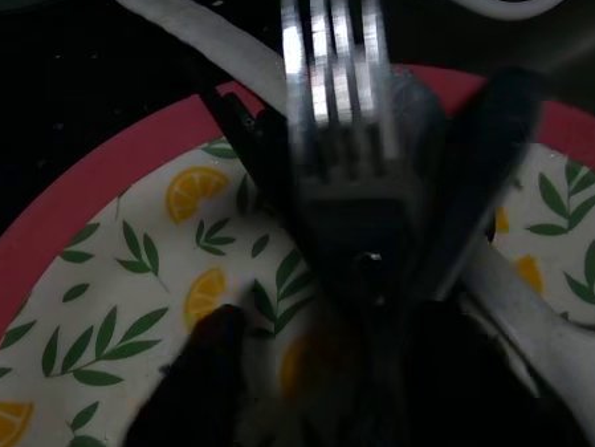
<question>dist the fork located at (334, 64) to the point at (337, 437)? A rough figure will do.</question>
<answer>9 centimeters</answer>
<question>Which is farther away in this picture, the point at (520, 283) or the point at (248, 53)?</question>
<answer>the point at (248, 53)</answer>
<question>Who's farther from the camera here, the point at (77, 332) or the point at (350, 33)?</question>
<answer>the point at (77, 332)</answer>
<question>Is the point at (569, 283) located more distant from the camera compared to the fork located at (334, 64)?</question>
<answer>yes</answer>
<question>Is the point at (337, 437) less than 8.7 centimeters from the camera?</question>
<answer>no</answer>
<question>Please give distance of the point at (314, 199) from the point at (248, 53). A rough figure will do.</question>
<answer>7 centimeters</answer>
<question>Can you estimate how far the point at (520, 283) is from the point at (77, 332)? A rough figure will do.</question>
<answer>12 centimeters</answer>
